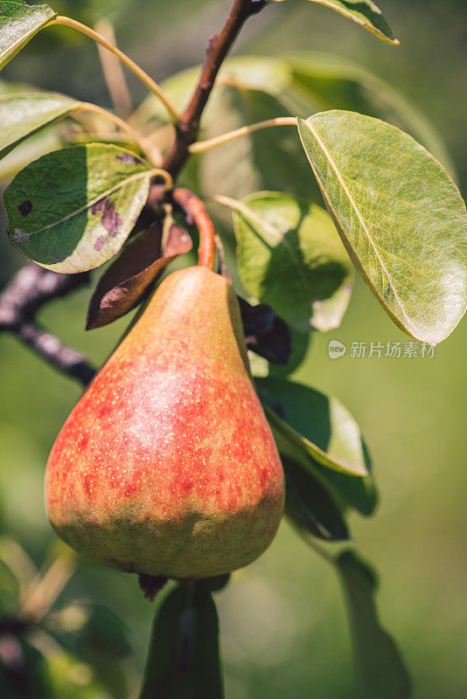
the ripe pear near (171, 445) width (real) - 6.3 cm
the ripe pear near (171, 445) end-to-end length - 9.0 cm
depth of the ripe pear near (171, 445) - 28.4 cm
